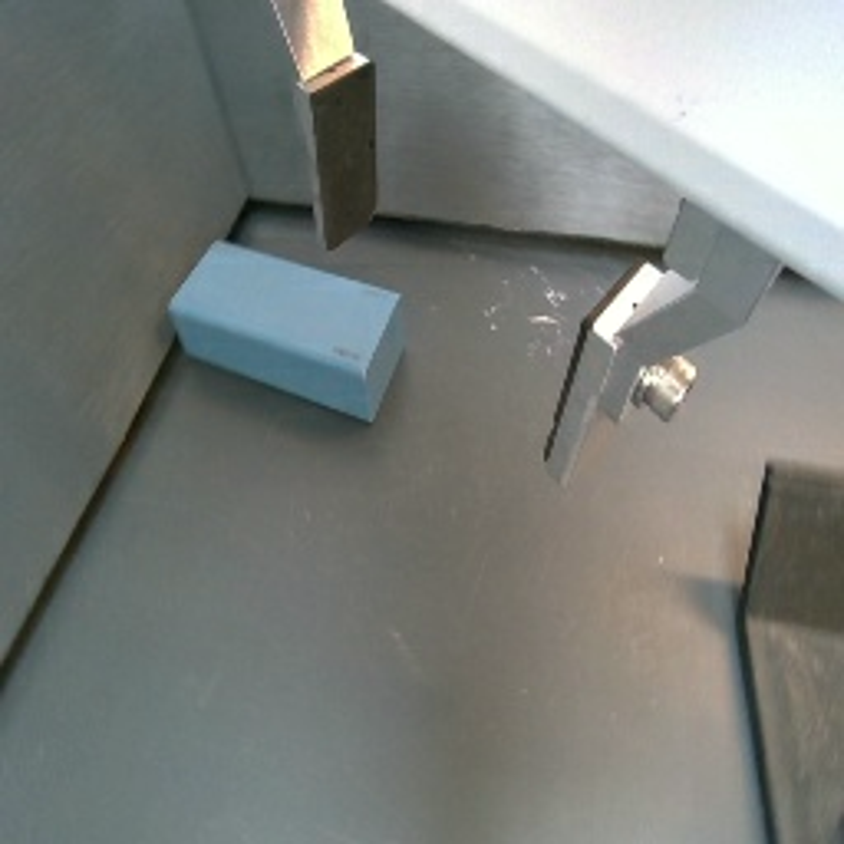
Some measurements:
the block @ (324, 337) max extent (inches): 4.1
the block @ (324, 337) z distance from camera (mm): 221
